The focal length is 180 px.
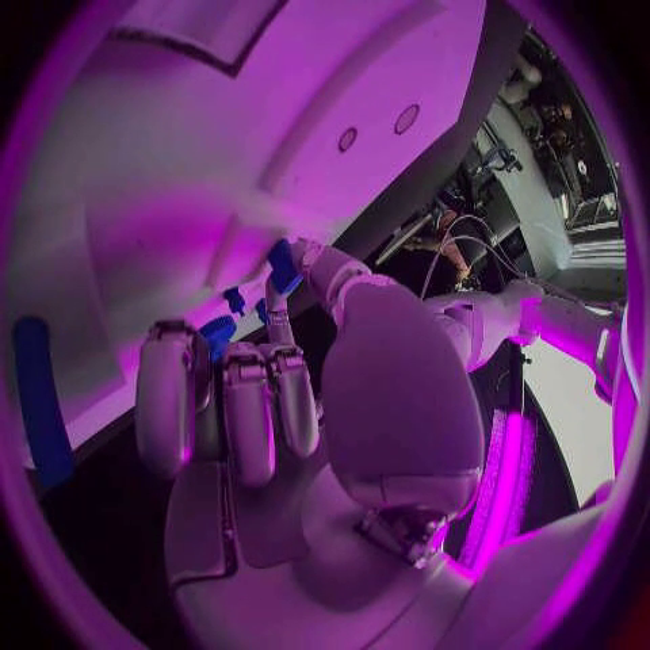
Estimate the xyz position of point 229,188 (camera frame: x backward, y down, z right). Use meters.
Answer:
(-0.065, -0.047, -0.039)

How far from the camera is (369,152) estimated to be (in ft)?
0.32

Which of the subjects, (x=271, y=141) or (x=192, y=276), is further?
(x=192, y=276)

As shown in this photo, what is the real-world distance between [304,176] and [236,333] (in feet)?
0.73

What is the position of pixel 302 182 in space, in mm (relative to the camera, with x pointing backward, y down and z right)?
(-89, -63, -9)

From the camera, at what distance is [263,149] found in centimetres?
6.0

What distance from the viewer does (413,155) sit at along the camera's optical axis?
5.44 inches

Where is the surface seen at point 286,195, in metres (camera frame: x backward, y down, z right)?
(-0.091, -0.057, -0.019)

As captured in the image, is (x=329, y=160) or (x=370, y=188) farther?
(x=370, y=188)

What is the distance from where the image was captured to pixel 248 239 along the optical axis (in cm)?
10.0

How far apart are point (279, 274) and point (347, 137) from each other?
0.268 ft

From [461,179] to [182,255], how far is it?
642mm

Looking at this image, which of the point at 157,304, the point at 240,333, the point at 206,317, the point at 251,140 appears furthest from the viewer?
the point at 240,333

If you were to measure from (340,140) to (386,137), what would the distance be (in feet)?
0.14

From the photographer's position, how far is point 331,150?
7.9 cm

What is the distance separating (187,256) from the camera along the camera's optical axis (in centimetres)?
7.6

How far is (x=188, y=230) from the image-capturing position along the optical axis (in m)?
0.07

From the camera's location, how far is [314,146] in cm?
7.1

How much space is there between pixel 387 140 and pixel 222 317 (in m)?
0.19

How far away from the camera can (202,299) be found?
0.389ft

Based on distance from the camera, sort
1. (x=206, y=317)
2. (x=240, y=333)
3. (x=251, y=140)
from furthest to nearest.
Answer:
1. (x=240, y=333)
2. (x=206, y=317)
3. (x=251, y=140)

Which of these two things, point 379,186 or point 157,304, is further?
point 379,186
